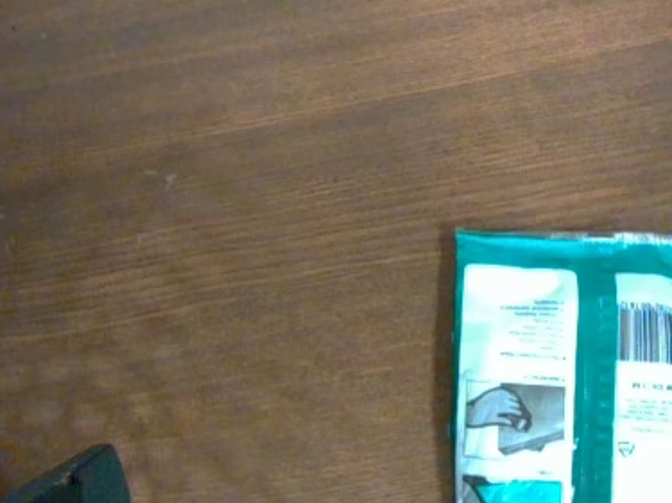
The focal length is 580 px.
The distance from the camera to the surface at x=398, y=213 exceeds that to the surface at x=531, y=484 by 66 mm.
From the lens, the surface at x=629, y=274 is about 292 mm away.
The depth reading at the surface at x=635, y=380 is 276 mm.
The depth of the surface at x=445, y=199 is 340 mm.
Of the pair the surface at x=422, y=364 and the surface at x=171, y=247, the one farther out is the surface at x=171, y=247.
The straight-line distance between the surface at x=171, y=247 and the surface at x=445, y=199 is 170 mm.
